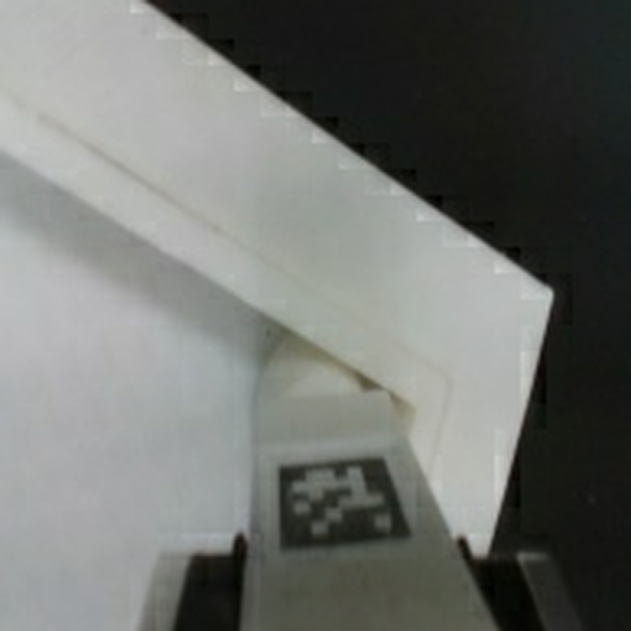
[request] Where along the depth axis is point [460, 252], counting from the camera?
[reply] Depth: 12.6 centimeters.
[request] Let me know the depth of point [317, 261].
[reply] Close to 12.2 centimeters.
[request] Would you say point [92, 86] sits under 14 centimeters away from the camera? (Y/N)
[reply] Y
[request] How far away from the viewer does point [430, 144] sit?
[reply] About 14.9 centimeters.
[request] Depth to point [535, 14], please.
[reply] Estimated at 14.8 centimeters.
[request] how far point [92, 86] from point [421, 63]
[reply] It's about 8.6 centimeters.
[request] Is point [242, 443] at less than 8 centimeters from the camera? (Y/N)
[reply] N
